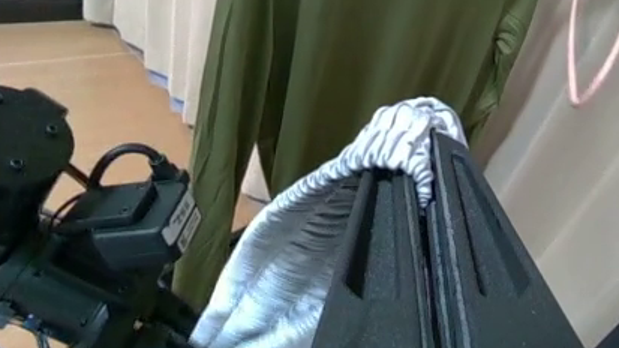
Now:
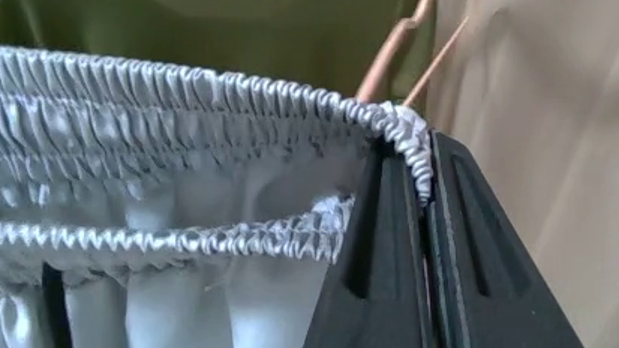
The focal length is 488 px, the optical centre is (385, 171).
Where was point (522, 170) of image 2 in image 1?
[599, 120]
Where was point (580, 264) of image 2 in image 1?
out of view
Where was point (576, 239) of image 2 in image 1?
out of view
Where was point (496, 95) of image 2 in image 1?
[590, 51]
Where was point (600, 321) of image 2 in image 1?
out of view
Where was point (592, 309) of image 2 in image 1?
out of view
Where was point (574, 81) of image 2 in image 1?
out of view
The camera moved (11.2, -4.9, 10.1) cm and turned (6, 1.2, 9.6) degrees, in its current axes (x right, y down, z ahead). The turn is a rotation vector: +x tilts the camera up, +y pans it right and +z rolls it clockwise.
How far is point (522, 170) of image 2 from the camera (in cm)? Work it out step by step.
Same point in image 1: (599, 120)
Lens distortion: small
With the camera's turn undone = (599, 120) rotated by (-6, -1.2, -9.6) degrees = (578, 138)
Parallax in x = 578 - 522 = 56 px
Pixels from centre = 578 - 385 = 193 px
Depth = (focal length × move right - pixels from centre × move ahead) / parallax = (488 × 11.2 - 193 × 10.1) / 56 = (5465.6 - 1949.3) / 56 = 3516.3 / 56 = 62.8 cm
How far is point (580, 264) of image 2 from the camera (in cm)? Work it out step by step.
Same point in image 1: out of view, so can't triangulate
Depth by eye ≈ 61.8 cm
